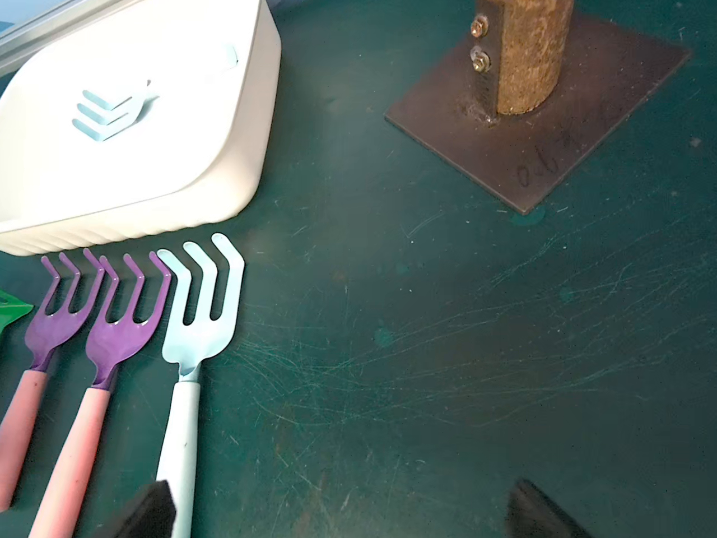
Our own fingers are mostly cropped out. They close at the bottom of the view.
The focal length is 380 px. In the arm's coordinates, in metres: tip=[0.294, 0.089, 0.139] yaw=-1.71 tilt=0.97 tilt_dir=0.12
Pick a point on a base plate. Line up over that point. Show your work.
Base plate: at (543, 130)
Spot straight below the gripper: (415, 508)
Error right in the picture: about 0.110 m
Error up in the picture: about 0.220 m
Picture right, in the arm's axes = (cos(yaw), sin(yaw)) = (cos(-1.71), sin(-1.71)) = (-0.139, -0.990)
Picture up, in the arm's axes = (-sin(yaw), cos(yaw)) = (0.990, -0.139)
Move = error right * picture right + error up * picture up = 0.110 * (-0.139, -0.990) + 0.220 * (0.990, -0.139) = (0.203, -0.139) m
New position = tip + move = (0.294, 0.089) + (0.203, -0.139) = (0.497, -0.050) m
Length of the move = sqrt(0.203^2 + (-0.139)^2) = 0.246 m
Lined up before the move (within 0.02 m)? 0.246 >= 0.02, so no
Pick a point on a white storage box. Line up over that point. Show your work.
White storage box: at (142, 215)
Spot straight below the gripper: (415, 508)
Error right in the picture: about -0.196 m
Error up in the picture: about 0.199 m
Picture right, in the arm's axes = (cos(yaw), sin(yaw)) = (cos(-1.71), sin(-1.71)) = (-0.139, -0.990)
Picture up, in the arm's axes = (-sin(yaw), cos(yaw)) = (0.990, -0.139)
Move = error right * picture right + error up * picture up = -0.196 * (-0.139, -0.990) + 0.199 * (0.990, -0.139) = (0.224, 0.166) m
New position = tip + move = (0.294, 0.089) + (0.224, 0.166) = (0.518, 0.255) m
Length of the move = sqrt(0.224^2 + 0.166^2) = 0.279 m
Lined up before the move (within 0.02 m)? 0.279 >= 0.02, so no
